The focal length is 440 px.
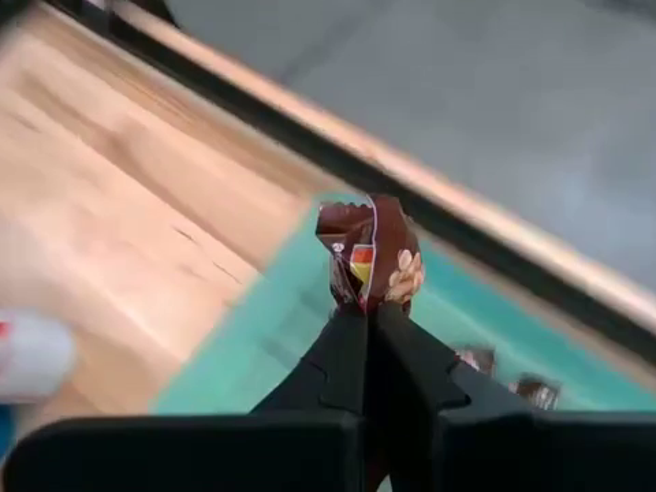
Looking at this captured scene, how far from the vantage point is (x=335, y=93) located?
1368mm

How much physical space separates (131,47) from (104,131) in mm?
90

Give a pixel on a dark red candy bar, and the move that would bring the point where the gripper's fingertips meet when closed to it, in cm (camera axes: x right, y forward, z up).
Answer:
[372, 257], offset (-0.1, -0.5, 1.6)

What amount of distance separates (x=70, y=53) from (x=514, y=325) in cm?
45.9

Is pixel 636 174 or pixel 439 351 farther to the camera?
pixel 636 174

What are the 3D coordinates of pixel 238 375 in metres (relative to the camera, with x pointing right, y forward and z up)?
(-0.062, 0.307, -0.089)

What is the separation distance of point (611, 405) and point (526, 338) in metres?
0.059

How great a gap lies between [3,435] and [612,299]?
1.386 feet

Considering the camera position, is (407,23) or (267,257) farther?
(407,23)

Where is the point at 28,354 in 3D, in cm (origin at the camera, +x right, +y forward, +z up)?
(-19.1, 28.1, -6.9)

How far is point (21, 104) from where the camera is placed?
16.33 inches

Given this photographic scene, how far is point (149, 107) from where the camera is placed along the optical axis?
0.392m

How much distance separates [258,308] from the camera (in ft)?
1.053

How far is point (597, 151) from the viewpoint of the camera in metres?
1.201

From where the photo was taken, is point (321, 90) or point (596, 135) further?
point (321, 90)

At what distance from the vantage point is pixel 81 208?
370 mm

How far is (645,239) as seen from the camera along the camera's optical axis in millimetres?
1114

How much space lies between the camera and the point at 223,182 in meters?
0.358
